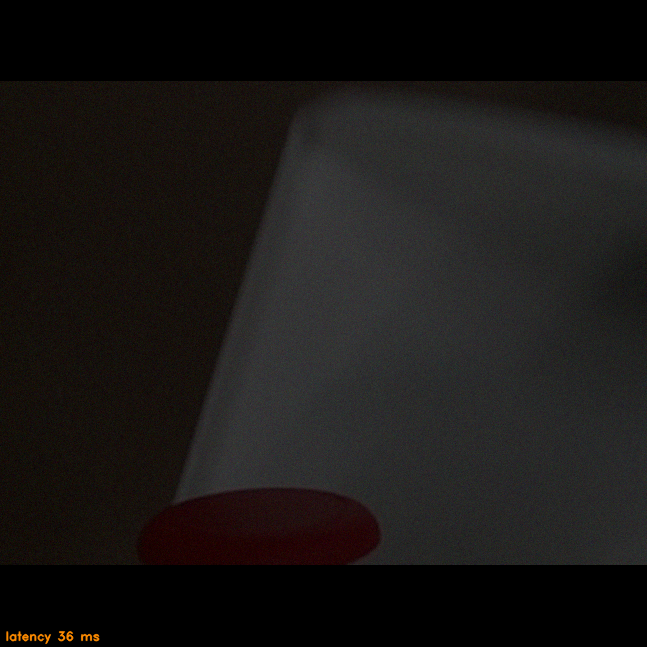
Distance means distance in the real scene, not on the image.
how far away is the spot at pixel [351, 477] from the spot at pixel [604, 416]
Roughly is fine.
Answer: 9 centimeters
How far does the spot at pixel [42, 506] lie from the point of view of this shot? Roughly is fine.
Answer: 34 centimeters
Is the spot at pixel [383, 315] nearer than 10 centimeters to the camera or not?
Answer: no
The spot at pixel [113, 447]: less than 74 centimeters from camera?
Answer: yes
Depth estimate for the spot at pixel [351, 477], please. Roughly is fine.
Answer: 30 centimeters
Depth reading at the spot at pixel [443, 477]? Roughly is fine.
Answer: 30 centimeters
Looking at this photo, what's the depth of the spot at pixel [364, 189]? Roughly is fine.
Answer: 32 centimeters
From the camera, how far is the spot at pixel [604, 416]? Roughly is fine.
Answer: 30 centimeters
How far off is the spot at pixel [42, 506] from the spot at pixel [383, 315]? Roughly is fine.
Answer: 16 centimeters
